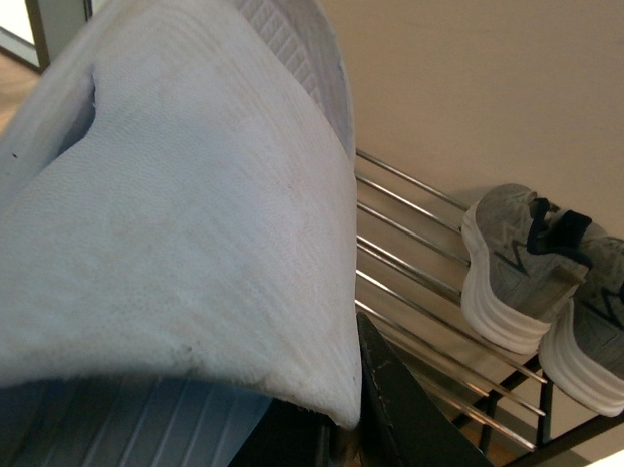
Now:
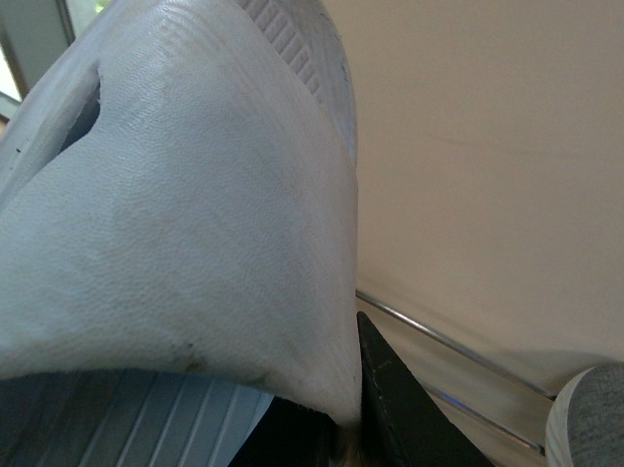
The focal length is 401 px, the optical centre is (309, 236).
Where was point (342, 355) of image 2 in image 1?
on the gripper
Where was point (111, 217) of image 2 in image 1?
moved
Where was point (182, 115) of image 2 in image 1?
moved
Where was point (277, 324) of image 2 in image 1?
moved
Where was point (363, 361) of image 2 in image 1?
on the gripper
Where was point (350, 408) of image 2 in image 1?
on the gripper
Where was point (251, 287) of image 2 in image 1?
moved
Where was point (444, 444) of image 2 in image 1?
on the gripper
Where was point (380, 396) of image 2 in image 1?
on the gripper
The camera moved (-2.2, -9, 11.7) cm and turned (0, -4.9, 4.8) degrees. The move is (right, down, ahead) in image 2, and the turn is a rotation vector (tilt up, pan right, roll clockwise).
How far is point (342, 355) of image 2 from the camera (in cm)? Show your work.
In image 1: it moves with the camera, so can't triangulate
Estimated depth ≈ 7.4 cm
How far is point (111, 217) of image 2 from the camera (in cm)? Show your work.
In image 1: it moved, so can't triangulate
Estimated depth ≈ 5.9 cm
